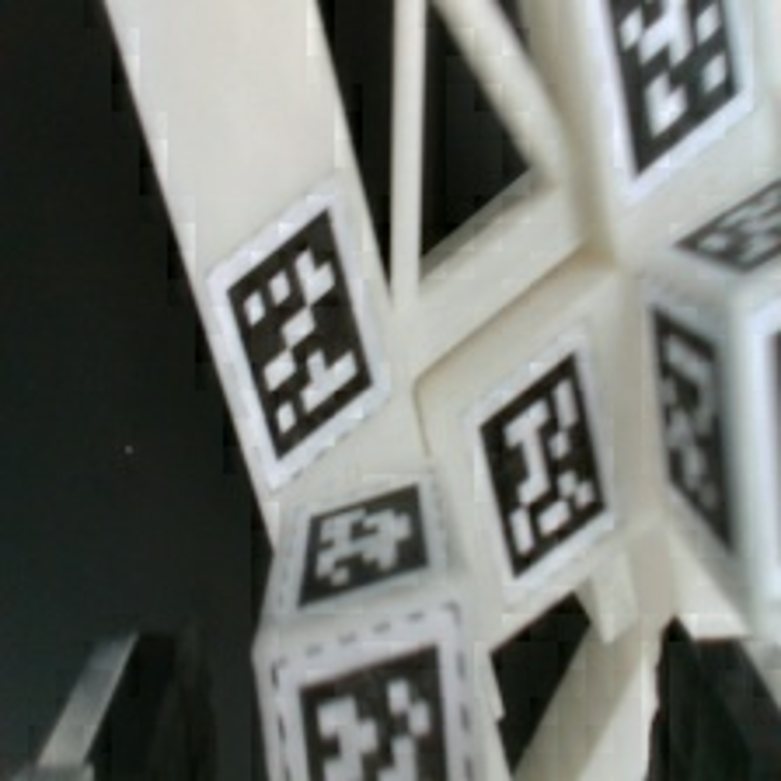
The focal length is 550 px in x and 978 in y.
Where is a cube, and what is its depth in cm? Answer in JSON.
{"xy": [364, 664], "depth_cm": 7.8}
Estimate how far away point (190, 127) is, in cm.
9.1
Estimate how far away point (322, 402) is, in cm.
10.0
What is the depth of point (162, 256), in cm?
19.3
